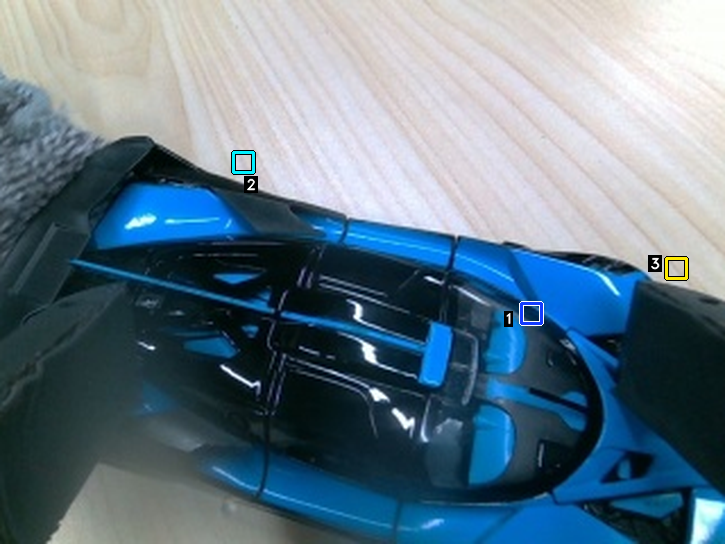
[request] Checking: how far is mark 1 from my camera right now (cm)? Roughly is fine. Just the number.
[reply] 10
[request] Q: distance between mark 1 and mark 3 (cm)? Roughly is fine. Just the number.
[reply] 6
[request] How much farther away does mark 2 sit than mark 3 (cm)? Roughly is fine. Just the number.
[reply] 2
